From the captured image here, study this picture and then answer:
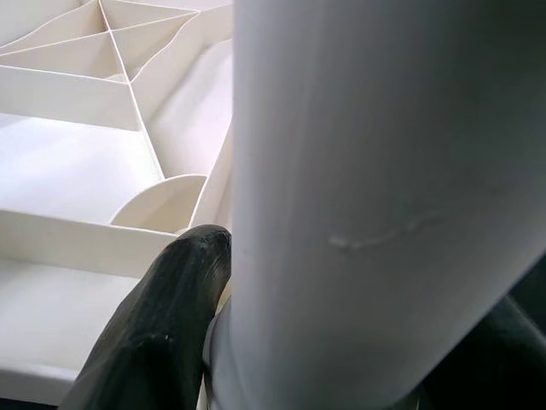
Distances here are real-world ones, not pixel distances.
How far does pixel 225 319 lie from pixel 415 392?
0.123 ft

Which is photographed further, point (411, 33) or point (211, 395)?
point (211, 395)

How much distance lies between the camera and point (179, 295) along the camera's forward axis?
6.2 centimetres

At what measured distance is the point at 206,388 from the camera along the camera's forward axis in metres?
0.06

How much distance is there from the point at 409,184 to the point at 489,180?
0.035 feet

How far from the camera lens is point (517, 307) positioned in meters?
0.06

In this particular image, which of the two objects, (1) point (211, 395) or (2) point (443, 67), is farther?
(1) point (211, 395)

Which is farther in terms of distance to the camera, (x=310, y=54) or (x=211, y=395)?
(x=211, y=395)

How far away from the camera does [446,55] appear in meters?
0.04

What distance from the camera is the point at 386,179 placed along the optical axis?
0.04 meters

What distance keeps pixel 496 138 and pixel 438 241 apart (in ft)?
0.05

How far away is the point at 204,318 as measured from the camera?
0.07m

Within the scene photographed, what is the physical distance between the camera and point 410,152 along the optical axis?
4.2 cm

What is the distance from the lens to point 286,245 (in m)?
0.05

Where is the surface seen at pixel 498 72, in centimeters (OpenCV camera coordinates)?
(2.5, -1.4, 3.8)

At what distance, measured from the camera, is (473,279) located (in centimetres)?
5.5

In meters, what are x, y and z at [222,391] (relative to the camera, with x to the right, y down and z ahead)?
(-0.009, 0.035, 0.062)

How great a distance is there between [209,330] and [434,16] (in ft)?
0.20

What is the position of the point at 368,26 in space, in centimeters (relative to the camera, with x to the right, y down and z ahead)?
(1.1, -1.9, 3.8)
